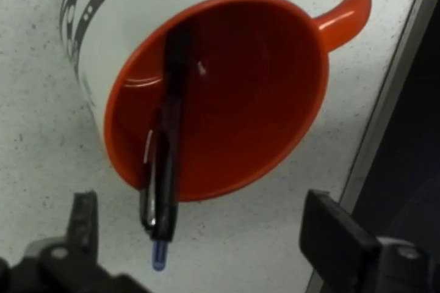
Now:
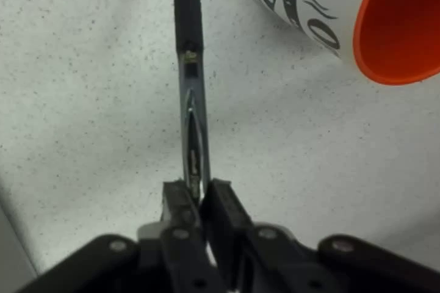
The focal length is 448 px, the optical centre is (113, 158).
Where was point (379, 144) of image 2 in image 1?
[214, 250]
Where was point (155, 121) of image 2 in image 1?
out of view
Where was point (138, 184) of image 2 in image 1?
out of view
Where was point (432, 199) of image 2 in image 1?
out of view
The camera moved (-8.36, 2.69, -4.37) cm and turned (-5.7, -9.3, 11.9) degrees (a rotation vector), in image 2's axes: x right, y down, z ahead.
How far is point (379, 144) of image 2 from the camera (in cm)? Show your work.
Match in image 1: (214, 250)
Lens distortion: small
Without the rotation = (214, 250) rotated by (5.7, 9.3, -11.9) degrees = (305, 177)
Shift in x = 305 - 379 = -74 px
Pixels from centre = 305 - 113 = 192 px
Depth = (focal length * move right - pixels from centre * move ahead) / shift = (448 * (-8.36) - 192 * (-4.37)) / (-74) = (-3745.28 - (-839.04)) / (-74) = -2906.24 / (-74) = 39.3 cm
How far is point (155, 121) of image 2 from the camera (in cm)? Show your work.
Match in image 1: out of view, so can't triangulate
Estimated depth: about 31.6 cm
